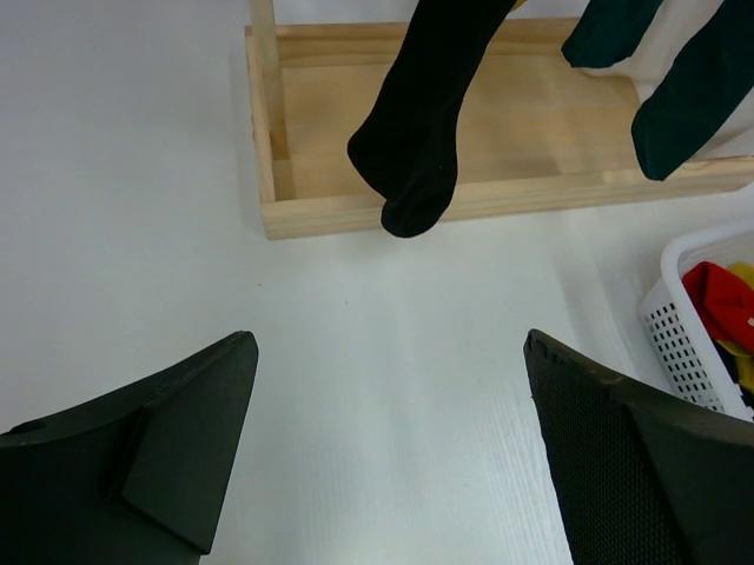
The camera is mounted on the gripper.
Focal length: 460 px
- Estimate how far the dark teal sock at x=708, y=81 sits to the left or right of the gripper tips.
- right by 23.0 centimetres
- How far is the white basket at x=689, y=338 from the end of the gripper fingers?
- 33.8 centimetres
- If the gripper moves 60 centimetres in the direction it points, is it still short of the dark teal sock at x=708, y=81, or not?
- no
